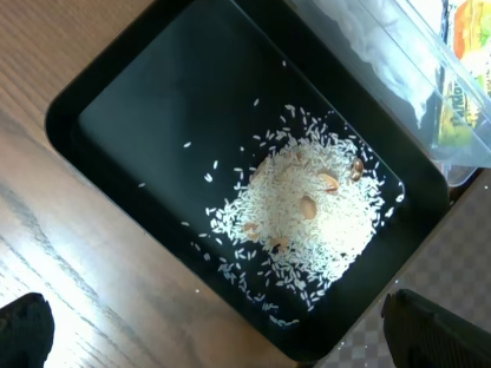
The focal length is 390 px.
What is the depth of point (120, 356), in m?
0.302
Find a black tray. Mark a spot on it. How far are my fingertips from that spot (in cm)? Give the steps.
Where the fingertips would meet: pixel (211, 312), depth ≈ 9.5 cm
Black tray: pixel (163, 93), depth ≈ 30.0 cm
Forward = object depth − fingertip depth = 30.0 − 9.5 = 20.5 cm
Right of the fingertips ≈ -4.0 cm
Down from the fingertips ≈ -9.9 cm
Distance = √(forward² + right² + down²) = √(20.5² + (-4.0)² + (-9.9)²) = 23.1 cm
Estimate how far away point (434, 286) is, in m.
0.350
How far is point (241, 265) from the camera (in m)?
0.314
